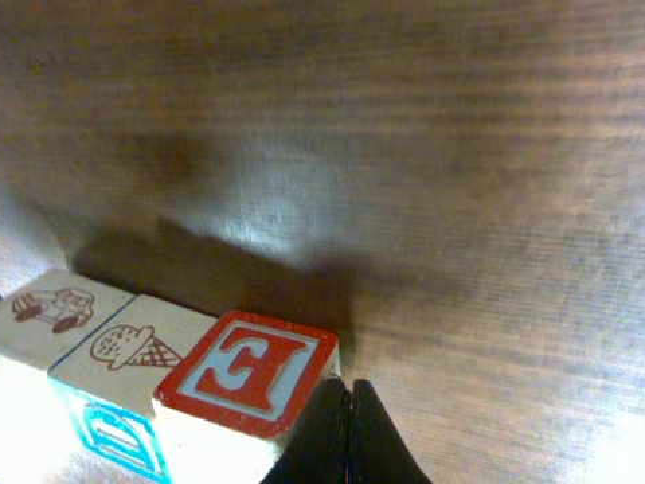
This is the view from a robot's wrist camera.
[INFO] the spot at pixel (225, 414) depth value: 8cm
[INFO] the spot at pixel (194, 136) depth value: 9cm
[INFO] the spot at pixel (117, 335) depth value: 11cm
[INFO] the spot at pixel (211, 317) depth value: 12cm
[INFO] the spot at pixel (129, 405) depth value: 10cm
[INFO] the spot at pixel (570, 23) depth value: 5cm
